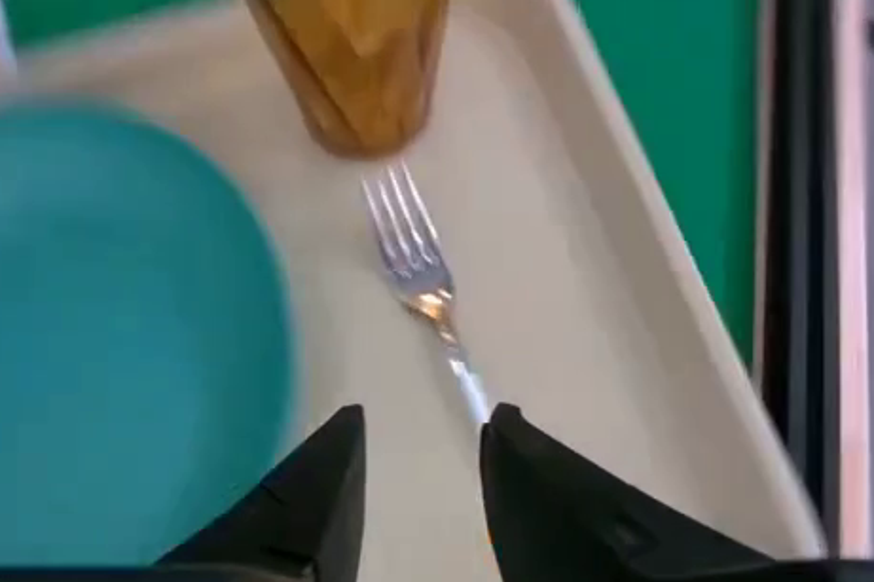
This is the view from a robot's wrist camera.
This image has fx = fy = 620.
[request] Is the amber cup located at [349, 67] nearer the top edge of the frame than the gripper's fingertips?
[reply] yes
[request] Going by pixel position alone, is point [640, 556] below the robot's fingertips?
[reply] yes
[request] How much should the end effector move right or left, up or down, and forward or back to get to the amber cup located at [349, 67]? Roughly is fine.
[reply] left 22 millimeters, up 69 millimeters and forward 163 millimeters
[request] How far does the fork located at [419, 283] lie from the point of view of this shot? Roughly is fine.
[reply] 266 millimeters
